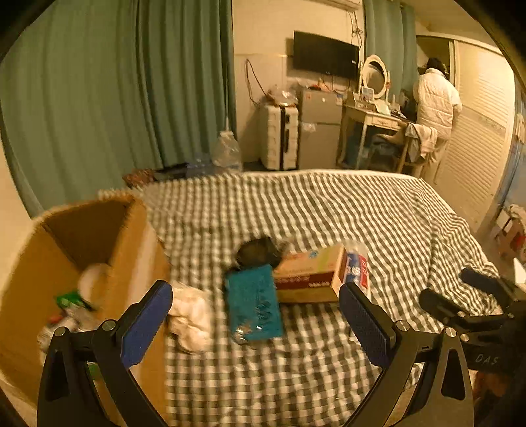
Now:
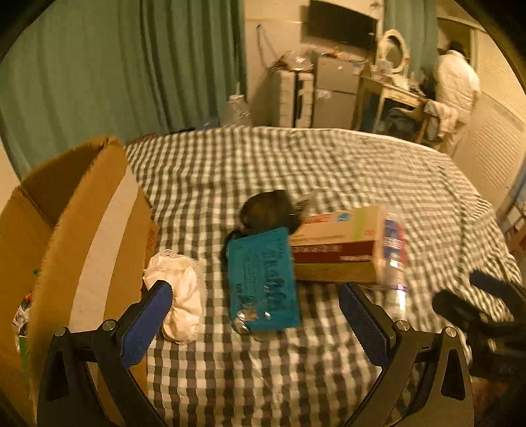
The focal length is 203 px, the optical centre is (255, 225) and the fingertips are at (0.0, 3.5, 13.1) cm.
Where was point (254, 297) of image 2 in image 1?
[249, 316]
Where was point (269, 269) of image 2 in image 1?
[259, 295]
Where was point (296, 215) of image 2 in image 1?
[278, 255]
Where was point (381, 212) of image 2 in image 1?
[343, 249]
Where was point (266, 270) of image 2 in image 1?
[256, 296]
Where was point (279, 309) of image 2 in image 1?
[268, 324]
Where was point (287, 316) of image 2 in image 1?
[274, 329]
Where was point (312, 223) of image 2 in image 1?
[290, 259]
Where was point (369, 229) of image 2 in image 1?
[331, 263]
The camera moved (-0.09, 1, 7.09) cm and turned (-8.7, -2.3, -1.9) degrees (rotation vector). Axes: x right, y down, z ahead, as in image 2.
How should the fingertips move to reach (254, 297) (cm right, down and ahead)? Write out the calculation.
Same point in image 1: (249, 316)
Lens distortion: too large to triangulate
Estimated depth: about 18.1 cm
Right of the camera: about 0.0 cm
Down from the camera: about 6.8 cm
From the fingertips = (right, down, depth) - fingertips = (0.0, 6.8, 18.1) - (0.0, 3.5, 13.1) = (0.0, 3.3, 5.0) cm
Between the fingers? no
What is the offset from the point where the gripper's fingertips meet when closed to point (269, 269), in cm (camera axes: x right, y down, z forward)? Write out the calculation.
Same point in image 1: (259, 295)
Lens distortion: small
Corrected for the turn = (259, 295) rotated by (8.7, 2.3, 1.9) degrees = (265, 262)
Disparity in y = 262 - 269 = -7 px, too small to triangulate
Estimated depth: about 18.5 cm
Right of the camera = (x - centre x) * depth / focal length = (269 - 255) * 18.5 / 203 = 1.3 cm
Down from the camera = (y - centre y) * depth / focal length = (269 - 225) * 18.5 / 203 = 4.0 cm
From the fingertips = (right, down, depth) - fingertips = (1.3, 4.0, 18.5) - (0.0, 3.5, 13.1) = (1.3, 0.5, 5.4) cm
Between the fingers? no
